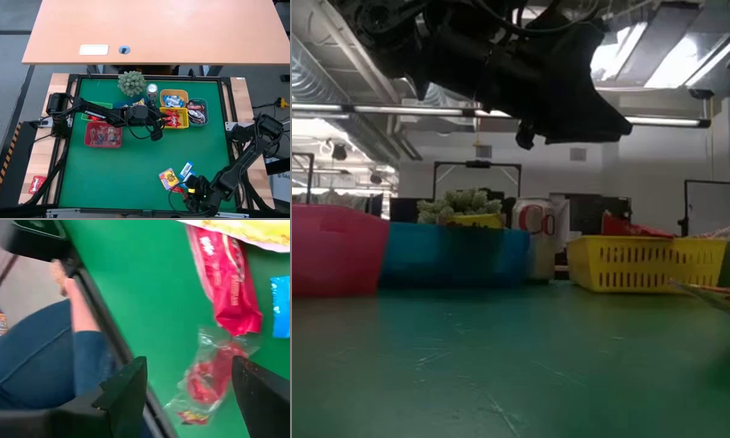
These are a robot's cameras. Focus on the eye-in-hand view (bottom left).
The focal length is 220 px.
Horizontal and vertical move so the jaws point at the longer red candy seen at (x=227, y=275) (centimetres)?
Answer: right 2.0 cm / up 4.1 cm
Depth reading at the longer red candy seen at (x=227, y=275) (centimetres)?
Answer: 12.0 cm
